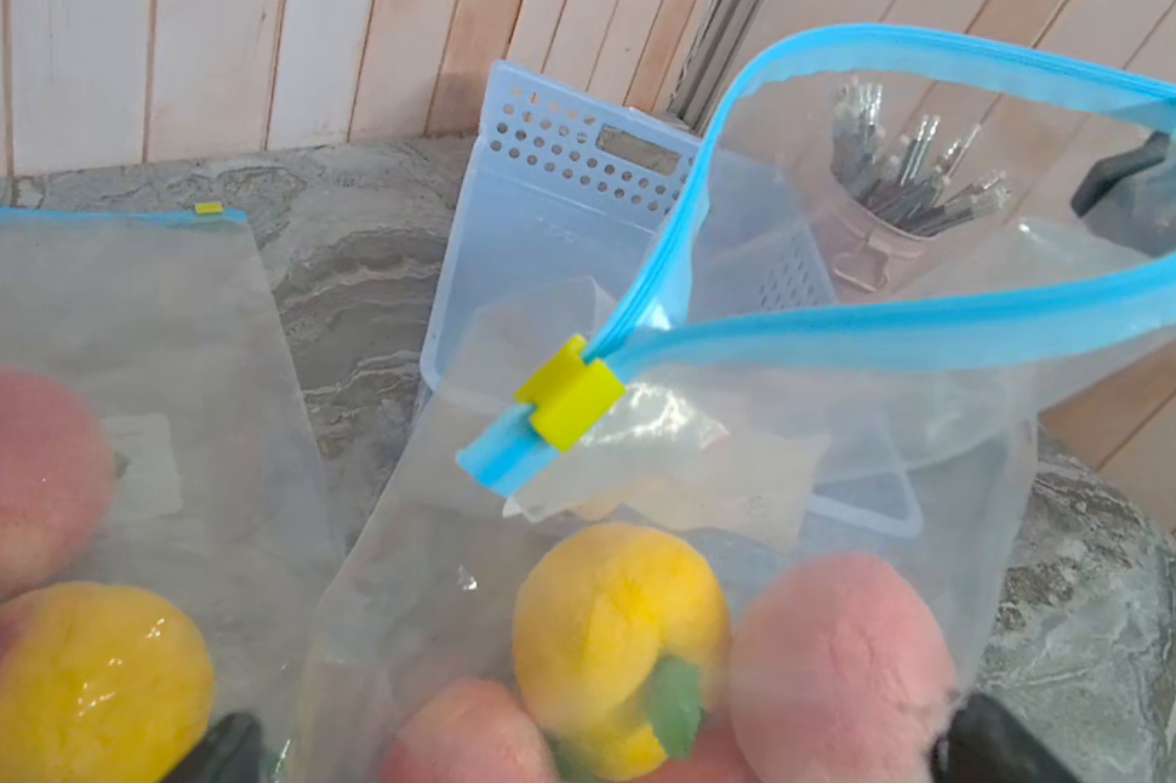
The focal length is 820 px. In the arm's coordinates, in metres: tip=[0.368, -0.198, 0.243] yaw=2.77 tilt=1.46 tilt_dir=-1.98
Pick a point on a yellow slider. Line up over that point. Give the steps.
Yellow slider: pixel (567, 392)
Spot straight below the gripper: below the image
Error right in the image ≈ -0.004 m
Error up in the image ≈ 0.066 m
Image right, in the arm's axes = (cos(yaw), sin(yaw)) = (cos(2.77), sin(2.77)) = (-0.932, 0.363)
Image up, in the arm's axes = (-sin(yaw), cos(yaw)) = (-0.363, -0.932)
Move = error right * image right + error up * image up = -0.004 * (-0.932, 0.363) + 0.066 * (-0.363, -0.932) = (-0.020, -0.063) m
Target = tip + move = (0.368, -0.198) + (-0.020, -0.063) = (0.348, -0.261) m
Length of the move = sqrt((-0.020)^2 + (-0.063)^2) = 0.066 m
Lined up already (within 0.02 m)? 0.066 >= 0.02, so no
